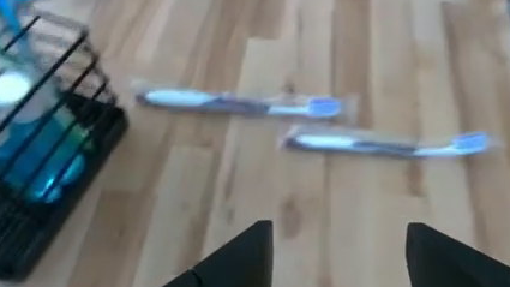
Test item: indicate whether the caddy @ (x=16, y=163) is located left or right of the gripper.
Left, no doubt.
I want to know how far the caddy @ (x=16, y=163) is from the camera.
Estimated at 24.3 cm.
